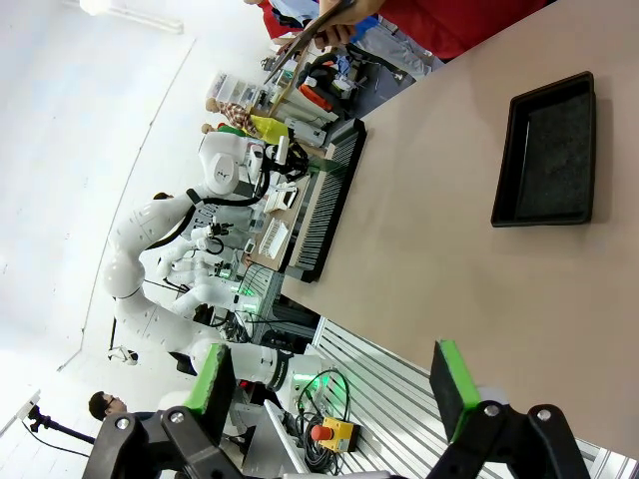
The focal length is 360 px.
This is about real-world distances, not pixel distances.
Euclidean the spot at pixel <52, 314>–the spot at pixel <598, 433>: 6.14 m
distance from camera to the spot at pixel <267, 337>: 2.25 m
Distance (the spot at pixel <66, 150>, the spot at pixel <399, 202>): 5.41 m
deeper of the spot at pixel <64, 360> and the spot at pixel <399, 202>: The spot at pixel <64, 360>
depth at the spot at pixel <598, 433>: 0.21 m
